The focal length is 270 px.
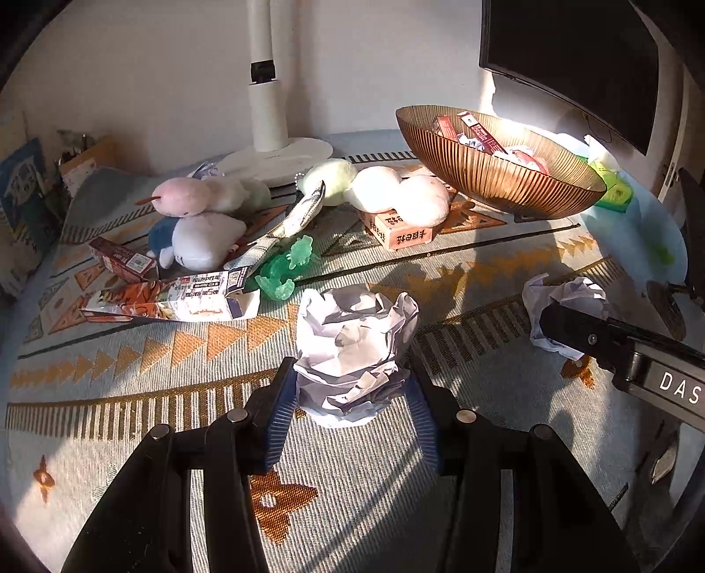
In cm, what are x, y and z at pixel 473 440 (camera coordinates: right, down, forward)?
(3.4, 4.1, 6.2)

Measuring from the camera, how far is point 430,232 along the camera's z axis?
20.0cm

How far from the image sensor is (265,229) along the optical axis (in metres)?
0.220

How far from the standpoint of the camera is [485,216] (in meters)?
0.238

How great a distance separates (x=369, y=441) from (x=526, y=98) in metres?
0.692

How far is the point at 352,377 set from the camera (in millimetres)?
93

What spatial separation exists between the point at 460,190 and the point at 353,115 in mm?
263

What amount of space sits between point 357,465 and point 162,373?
12.3cm

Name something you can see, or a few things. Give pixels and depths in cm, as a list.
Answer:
- crumpled white paper ball (353, 344): 9.6 cm
- patterned woven mat (132, 366): 13.1 cm
- green translucent plastic toy (282, 269): 16.0 cm

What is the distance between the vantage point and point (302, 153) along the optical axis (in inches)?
11.94

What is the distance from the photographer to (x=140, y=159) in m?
0.306

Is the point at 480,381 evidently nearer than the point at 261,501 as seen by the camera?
No

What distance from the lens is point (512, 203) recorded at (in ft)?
0.649

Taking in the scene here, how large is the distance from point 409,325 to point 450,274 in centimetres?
9.7

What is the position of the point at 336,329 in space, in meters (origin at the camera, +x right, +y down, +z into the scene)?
(-0.005, 0.013, 0.098)

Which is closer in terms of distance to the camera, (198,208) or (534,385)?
(534,385)

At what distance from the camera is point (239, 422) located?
7.1 centimetres

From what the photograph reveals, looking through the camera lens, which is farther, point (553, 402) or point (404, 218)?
point (404, 218)
